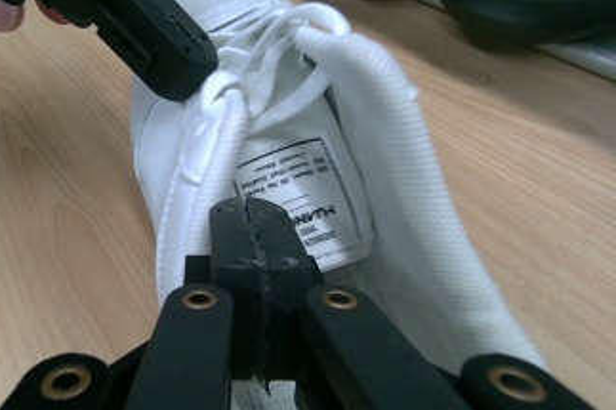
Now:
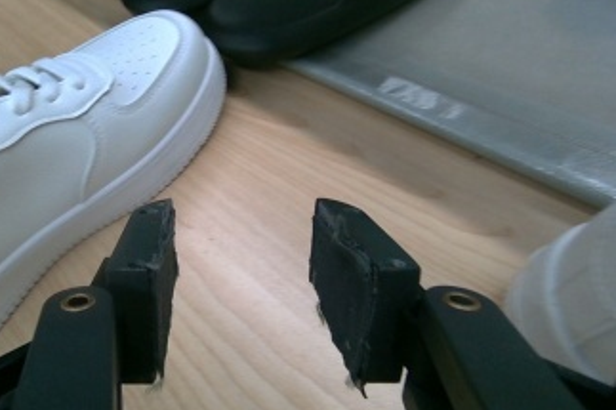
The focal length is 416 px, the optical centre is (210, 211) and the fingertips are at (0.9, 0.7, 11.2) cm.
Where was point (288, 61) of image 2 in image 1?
[559, 45]
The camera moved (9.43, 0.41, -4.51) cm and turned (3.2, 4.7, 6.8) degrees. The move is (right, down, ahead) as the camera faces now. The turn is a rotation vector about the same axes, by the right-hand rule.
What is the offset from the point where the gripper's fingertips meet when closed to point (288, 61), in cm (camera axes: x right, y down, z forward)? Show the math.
Same point in image 1: (559, 45)
Lens distortion: small
Corrected for the turn = (559, 45) rotated by (-3.2, -4.7, -6.8) degrees = (479, 45)
Disparity in x = 479 - 288 = 191 px
Pixels from centre = 479 - 210 = 269 px
Depth = (focal length * move right - pixels from centre * move ahead) / disparity = (416 * 9.43 - 269 * (-4.51)) / 191 = (3922.88 - (-1213.19)) / 191 = 5136.07 / 191 = 26.9 cm
Right of the camera = (x - centre x) * depth / focal length = (288 - 210) * 26.9 / 416 = 5.0 cm
Down from the camera = (y - centre y) * depth / focal length = (61 - 211) * 26.9 / 416 = -9.7 cm
From the fingertips = (right, down, depth) - fingertips = (5.0, -9.7, 26.9) - (0.9, 0.7, 11.2) = (4.1, -10.4, 15.7) cm
Would closing now pinch that exact spot? no
